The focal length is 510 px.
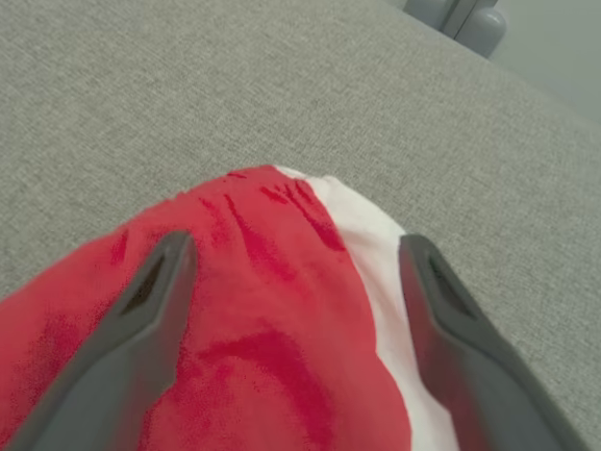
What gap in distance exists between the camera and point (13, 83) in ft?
0.64

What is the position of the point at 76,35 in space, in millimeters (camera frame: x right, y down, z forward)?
(-97, -82, 214)

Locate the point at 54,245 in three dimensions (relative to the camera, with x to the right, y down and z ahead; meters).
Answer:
(-0.082, 0.007, 0.168)

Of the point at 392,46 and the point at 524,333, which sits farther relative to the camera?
the point at 392,46

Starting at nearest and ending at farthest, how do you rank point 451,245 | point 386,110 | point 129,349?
point 129,349 → point 451,245 → point 386,110

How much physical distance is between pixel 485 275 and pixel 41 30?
0.21 m

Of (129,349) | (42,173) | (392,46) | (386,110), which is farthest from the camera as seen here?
(392,46)

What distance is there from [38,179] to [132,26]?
0.09 metres

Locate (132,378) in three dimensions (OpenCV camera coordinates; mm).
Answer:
(-25, 22, 75)

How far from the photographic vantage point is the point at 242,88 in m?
0.22

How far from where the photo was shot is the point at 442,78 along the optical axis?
263 millimetres

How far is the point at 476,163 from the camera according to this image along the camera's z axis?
233 millimetres

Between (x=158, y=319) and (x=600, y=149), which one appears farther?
(x=600, y=149)

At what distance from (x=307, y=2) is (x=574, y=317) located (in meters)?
0.19

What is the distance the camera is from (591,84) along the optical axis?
54.1 centimetres

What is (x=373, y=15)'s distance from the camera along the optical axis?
0.28 meters

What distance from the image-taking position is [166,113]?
203 millimetres

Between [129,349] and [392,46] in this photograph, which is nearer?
[129,349]

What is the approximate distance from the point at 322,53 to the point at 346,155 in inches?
2.51

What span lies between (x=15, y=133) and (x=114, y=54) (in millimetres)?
55

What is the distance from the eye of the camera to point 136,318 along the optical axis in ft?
0.27

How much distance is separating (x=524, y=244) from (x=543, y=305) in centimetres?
2.6

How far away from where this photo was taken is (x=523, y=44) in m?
0.55
